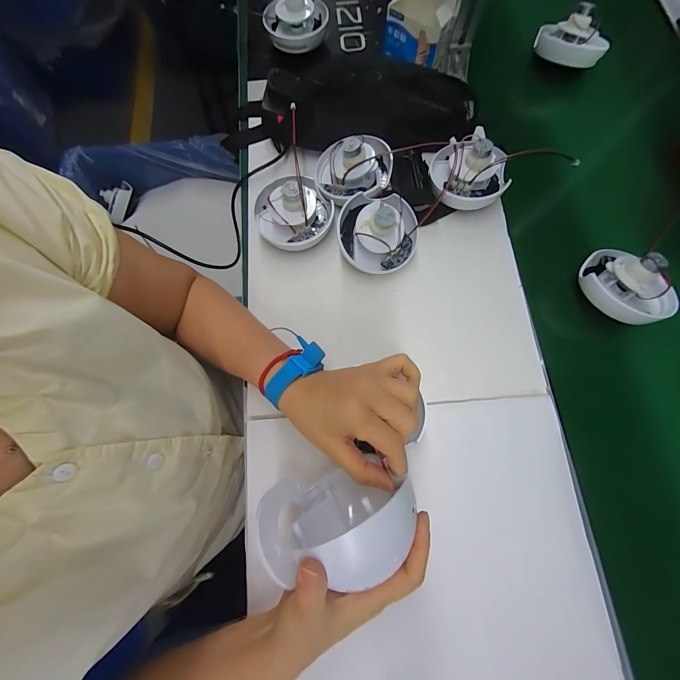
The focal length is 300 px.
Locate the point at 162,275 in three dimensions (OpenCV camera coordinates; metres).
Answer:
(-0.192, -0.069, 0.318)

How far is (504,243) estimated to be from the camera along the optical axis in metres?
0.413

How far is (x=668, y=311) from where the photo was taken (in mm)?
344

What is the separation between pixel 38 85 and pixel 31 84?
20 mm

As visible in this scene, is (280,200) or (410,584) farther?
(280,200)

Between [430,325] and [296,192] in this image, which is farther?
[430,325]

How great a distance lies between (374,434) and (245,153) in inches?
18.73

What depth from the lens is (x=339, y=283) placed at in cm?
41.5

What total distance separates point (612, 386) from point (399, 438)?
1.537 ft

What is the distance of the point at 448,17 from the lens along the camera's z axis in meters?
0.437

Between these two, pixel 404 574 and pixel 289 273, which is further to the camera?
pixel 289 273

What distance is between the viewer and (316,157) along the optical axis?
0.454 m

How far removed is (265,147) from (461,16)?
0.339 m

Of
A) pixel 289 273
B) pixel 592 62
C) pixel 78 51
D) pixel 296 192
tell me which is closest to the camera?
pixel 296 192

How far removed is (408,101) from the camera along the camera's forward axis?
0.434m

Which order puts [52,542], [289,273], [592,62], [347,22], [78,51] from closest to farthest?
1. [52,542]
2. [289,273]
3. [592,62]
4. [347,22]
5. [78,51]

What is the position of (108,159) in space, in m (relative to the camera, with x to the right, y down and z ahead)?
(-0.524, -0.409, 0.669)

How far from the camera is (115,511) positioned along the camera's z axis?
199 mm

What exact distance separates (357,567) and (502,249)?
413mm

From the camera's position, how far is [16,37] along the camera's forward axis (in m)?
1.031

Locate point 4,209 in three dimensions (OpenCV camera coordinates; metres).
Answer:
(-0.200, -0.078, 0.176)

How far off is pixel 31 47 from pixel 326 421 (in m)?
1.771

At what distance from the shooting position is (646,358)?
0.448 metres
